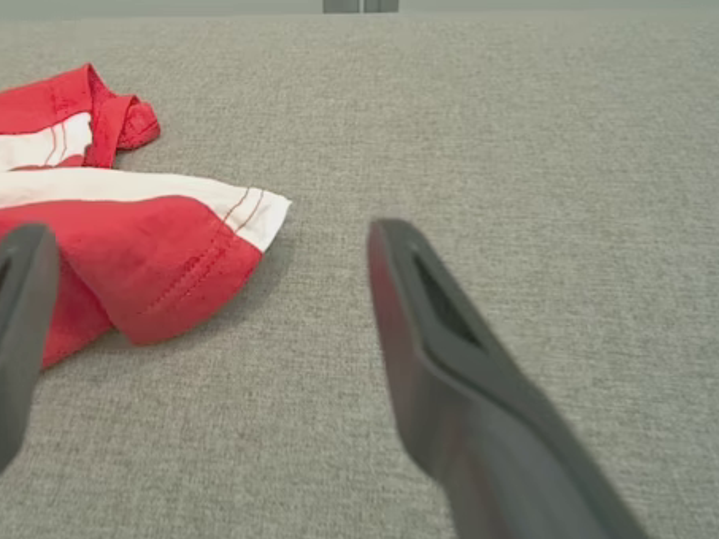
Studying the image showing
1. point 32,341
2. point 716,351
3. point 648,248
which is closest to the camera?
point 32,341

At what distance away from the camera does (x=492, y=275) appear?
11.05 inches

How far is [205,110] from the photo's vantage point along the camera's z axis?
36.0 centimetres

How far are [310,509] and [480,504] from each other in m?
0.145

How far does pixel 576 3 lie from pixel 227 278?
63.5 centimetres

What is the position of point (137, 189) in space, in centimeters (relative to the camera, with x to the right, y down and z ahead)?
(-7.4, -2.6, 25.7)

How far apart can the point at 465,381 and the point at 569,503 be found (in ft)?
0.051

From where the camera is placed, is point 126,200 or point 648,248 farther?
point 648,248

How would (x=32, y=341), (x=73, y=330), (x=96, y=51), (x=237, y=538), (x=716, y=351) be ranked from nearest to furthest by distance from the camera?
(x=32, y=341) < (x=237, y=538) < (x=73, y=330) < (x=716, y=351) < (x=96, y=51)

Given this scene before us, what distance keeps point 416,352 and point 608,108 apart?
12.10 inches

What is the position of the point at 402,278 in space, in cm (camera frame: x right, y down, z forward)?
(0.5, 0.1, 9.8)

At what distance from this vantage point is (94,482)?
8.50 inches

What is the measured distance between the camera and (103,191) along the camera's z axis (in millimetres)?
257

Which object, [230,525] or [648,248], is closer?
[230,525]

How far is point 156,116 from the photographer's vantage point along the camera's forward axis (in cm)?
33.6

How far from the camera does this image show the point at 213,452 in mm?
225

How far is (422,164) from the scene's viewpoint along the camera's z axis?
12.90 inches

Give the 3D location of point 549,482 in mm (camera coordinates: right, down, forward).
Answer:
(16, 19, 77)

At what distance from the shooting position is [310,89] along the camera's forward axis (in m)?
0.377

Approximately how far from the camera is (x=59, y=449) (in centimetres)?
22.2

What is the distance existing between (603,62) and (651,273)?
6.40 inches

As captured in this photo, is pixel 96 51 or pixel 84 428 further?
pixel 96 51

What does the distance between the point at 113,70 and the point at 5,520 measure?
262mm
